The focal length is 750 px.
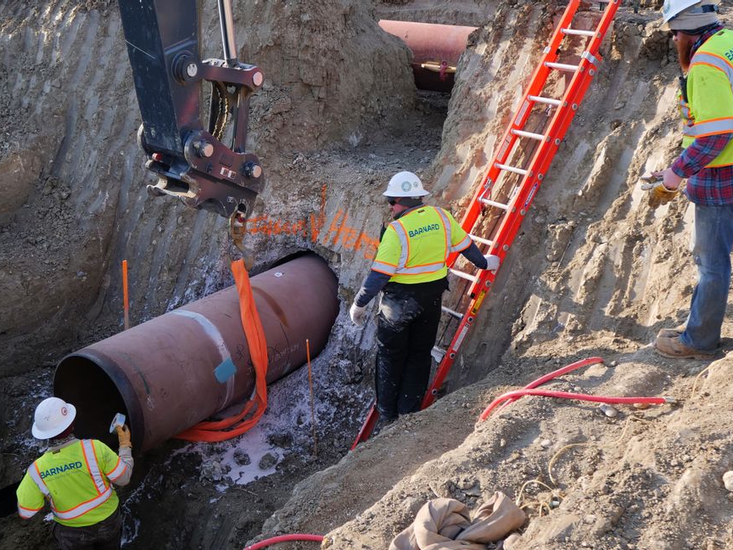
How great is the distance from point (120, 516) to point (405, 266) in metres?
2.93

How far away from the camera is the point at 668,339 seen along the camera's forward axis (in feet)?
16.0

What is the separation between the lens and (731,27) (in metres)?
6.73

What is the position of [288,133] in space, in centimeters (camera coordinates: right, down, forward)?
(-88, -158, 850)

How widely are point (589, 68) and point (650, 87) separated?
0.56 meters

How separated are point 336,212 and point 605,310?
3.11 metres

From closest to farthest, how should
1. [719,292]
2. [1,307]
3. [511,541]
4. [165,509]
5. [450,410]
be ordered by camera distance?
1. [511,541]
2. [719,292]
3. [450,410]
4. [165,509]
5. [1,307]

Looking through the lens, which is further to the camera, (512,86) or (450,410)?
(512,86)

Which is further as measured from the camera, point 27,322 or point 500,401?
point 27,322

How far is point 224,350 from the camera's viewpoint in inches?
261

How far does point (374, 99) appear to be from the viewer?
30.2ft

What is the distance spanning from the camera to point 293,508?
15.3 feet

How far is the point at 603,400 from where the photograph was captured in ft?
14.9

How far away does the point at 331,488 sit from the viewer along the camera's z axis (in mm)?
4746

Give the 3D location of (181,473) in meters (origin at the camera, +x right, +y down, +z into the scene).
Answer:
(-1.65, 1.77, 6.81)

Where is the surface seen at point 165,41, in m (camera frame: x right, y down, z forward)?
(-1.34, -1.56, 5.09)

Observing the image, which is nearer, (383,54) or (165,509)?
(165,509)

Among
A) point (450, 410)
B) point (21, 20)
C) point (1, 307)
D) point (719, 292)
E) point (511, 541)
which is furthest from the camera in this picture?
point (21, 20)

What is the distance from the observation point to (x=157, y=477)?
270 inches

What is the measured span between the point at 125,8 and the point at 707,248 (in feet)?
13.2

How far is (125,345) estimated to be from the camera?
244 inches

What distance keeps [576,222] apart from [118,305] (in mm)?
5433

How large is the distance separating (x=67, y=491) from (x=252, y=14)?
18.4 feet
